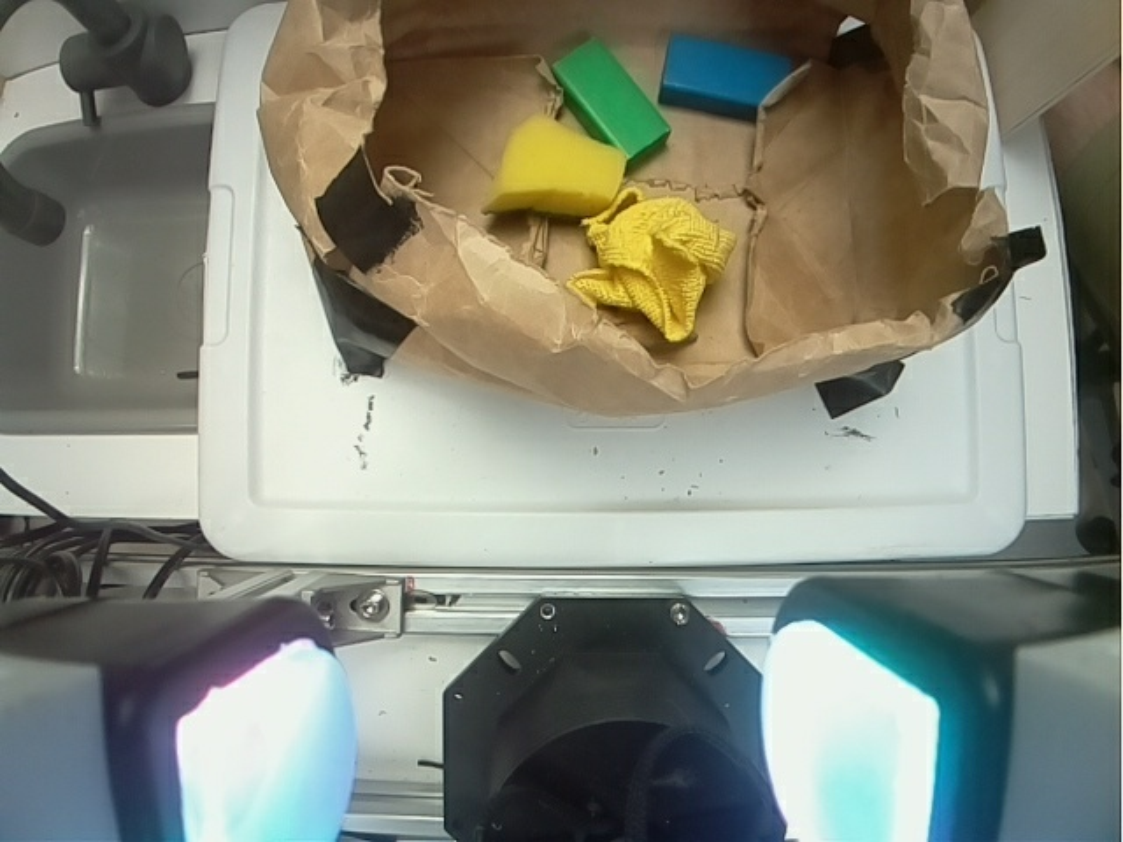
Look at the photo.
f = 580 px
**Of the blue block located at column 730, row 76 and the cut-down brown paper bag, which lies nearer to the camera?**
The cut-down brown paper bag.

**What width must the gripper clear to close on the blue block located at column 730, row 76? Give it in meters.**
0.035 meters.

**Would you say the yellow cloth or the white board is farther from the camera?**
The white board.

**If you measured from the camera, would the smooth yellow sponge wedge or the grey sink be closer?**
The smooth yellow sponge wedge.

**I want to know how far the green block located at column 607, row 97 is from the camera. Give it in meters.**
0.278 meters.

